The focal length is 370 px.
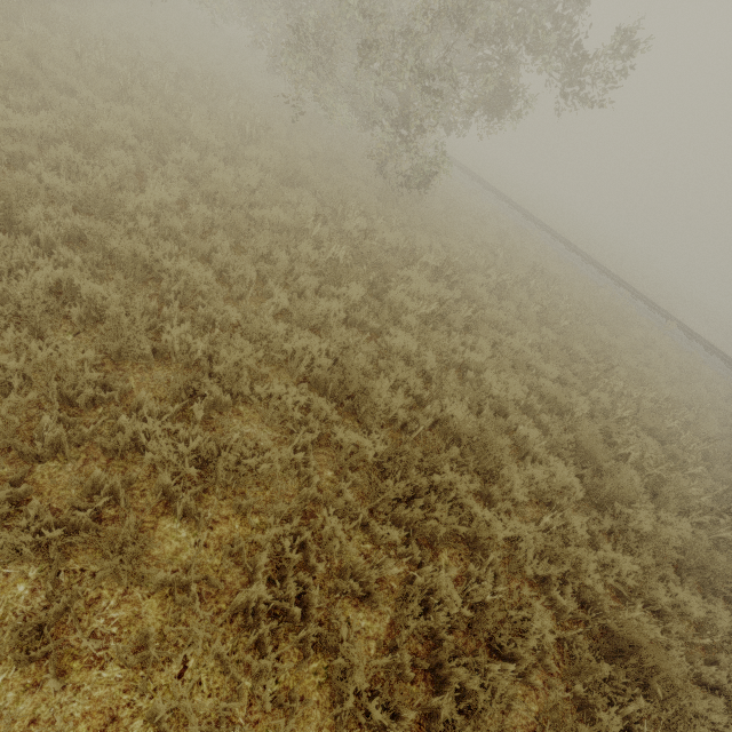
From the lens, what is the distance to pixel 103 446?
3311 millimetres

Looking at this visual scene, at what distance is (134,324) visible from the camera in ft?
13.8

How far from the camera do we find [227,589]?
3.13 m

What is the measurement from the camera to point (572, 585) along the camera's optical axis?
4.63m

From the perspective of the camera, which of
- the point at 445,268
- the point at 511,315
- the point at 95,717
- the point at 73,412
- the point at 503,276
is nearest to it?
the point at 95,717

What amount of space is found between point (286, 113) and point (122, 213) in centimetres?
1151

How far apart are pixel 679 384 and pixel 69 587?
1641cm

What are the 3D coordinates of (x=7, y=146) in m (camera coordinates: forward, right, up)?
(5.35, -5.24, 3.20)

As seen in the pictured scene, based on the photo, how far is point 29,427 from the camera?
3.31m

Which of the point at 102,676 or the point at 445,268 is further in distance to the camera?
the point at 445,268

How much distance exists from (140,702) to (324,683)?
1333 millimetres

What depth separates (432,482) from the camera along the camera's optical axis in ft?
15.7

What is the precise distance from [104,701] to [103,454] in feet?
6.13

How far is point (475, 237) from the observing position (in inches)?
558

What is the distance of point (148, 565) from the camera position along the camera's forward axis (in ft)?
9.79

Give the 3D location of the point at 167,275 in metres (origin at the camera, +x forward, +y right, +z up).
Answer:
(4.95, -2.69, 1.23)

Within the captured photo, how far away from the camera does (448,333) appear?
8391 mm

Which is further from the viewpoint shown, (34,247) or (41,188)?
(41,188)

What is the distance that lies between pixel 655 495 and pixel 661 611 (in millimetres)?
2788

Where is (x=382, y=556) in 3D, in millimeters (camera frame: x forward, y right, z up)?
(3975, 180, -2068)

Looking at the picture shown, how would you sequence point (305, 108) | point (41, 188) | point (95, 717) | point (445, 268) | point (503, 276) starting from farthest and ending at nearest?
point (305, 108) → point (503, 276) → point (445, 268) → point (41, 188) → point (95, 717)

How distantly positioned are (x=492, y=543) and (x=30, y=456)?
4683 mm

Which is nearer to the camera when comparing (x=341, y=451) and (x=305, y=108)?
(x=341, y=451)
